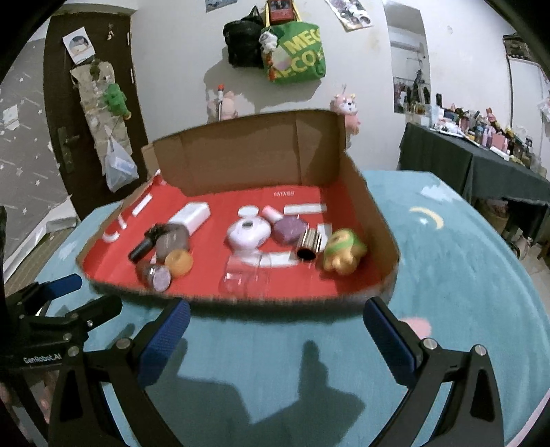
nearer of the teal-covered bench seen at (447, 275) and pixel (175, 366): pixel (175, 366)
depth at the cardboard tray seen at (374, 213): 169 mm
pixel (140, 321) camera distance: 181 mm
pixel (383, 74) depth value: 862 mm
